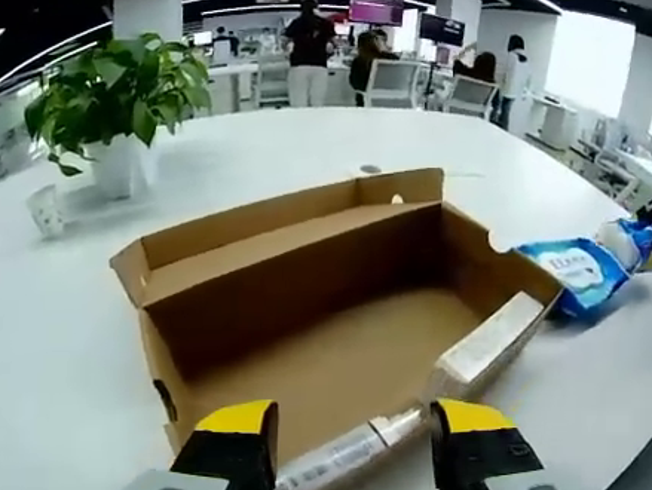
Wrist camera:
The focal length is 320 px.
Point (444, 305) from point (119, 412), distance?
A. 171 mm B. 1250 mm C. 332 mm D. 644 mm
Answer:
C.
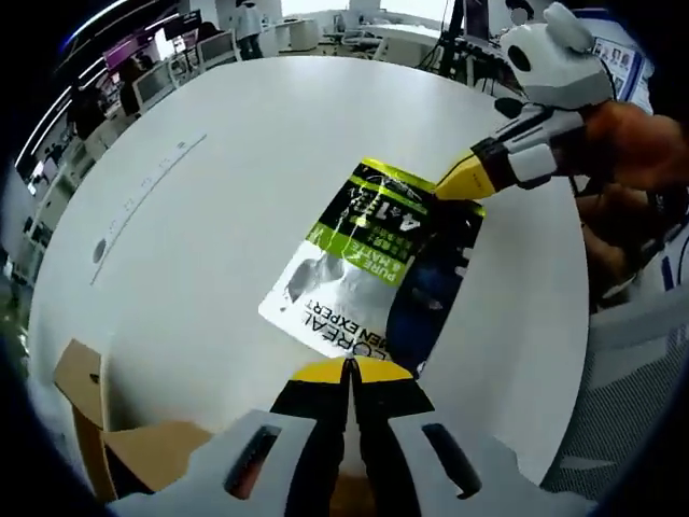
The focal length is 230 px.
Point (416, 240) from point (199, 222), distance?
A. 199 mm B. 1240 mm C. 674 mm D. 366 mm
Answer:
A.
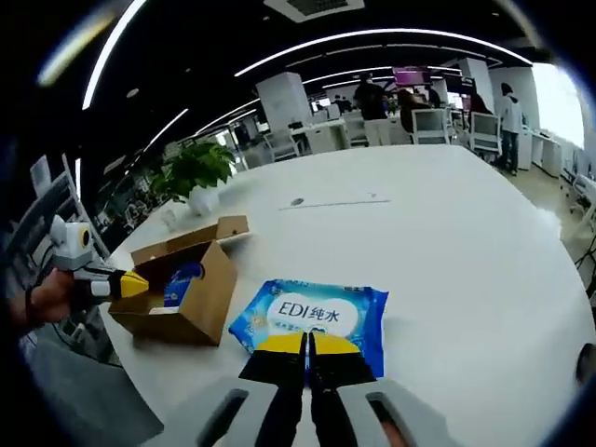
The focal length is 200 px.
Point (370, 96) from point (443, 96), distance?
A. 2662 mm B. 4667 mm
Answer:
A.
